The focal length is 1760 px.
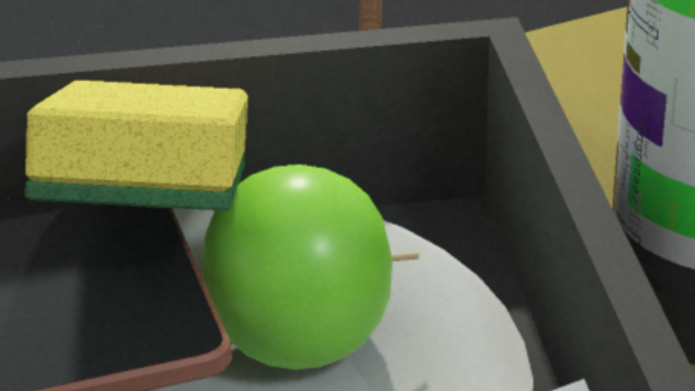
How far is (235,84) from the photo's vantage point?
677 millimetres

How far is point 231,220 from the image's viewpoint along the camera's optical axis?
1.923 feet

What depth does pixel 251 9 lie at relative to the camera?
7.885 ft

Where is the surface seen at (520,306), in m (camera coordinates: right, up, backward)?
(0.064, -0.041, -0.653)

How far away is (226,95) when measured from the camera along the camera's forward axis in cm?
62.6

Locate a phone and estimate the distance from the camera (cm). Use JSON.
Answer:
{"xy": [86, 303], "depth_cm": 57.6}

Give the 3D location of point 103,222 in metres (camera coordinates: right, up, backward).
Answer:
(-0.088, -0.010, -0.634)

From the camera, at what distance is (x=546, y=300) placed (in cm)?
62.1

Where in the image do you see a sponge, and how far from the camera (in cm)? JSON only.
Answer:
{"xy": [138, 145], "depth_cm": 55.3}

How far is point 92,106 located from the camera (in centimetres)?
56.6

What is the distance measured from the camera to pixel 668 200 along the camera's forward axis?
600 millimetres

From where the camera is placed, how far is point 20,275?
0.601 m
